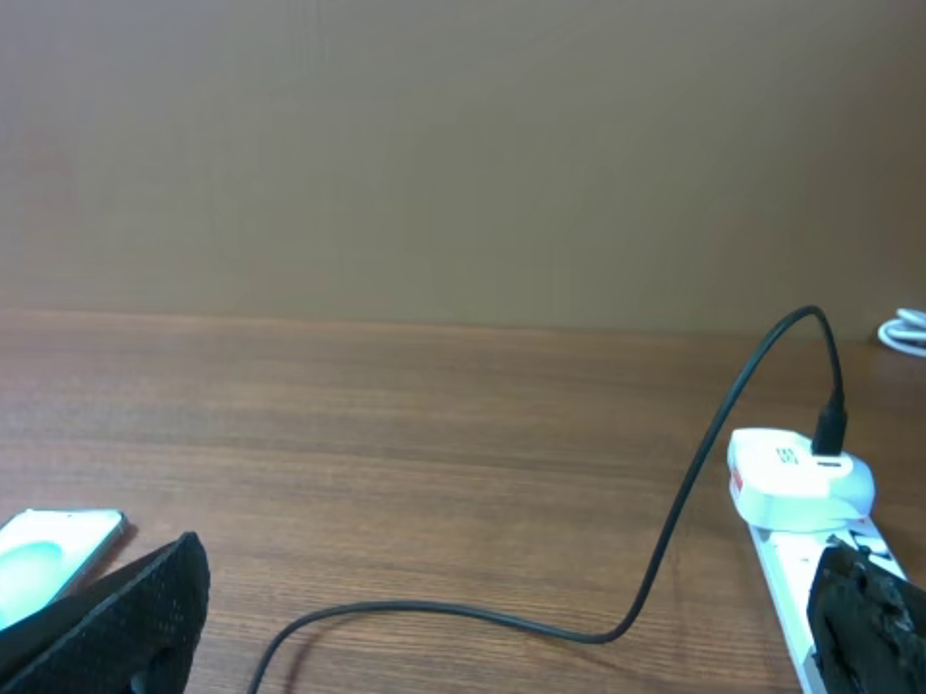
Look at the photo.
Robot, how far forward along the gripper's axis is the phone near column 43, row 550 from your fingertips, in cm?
Something like 19.2 centimetres.
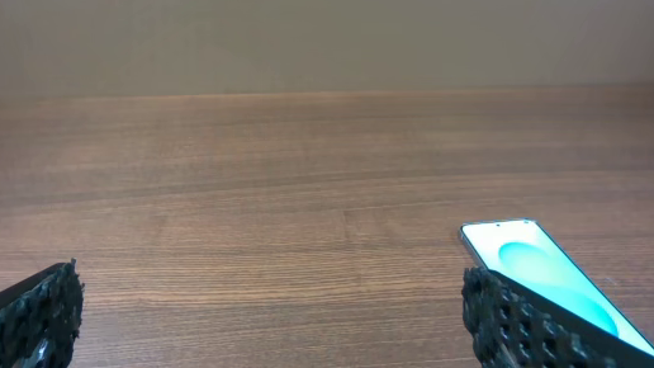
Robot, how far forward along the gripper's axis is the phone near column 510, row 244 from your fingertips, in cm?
Something like 19.4 centimetres.
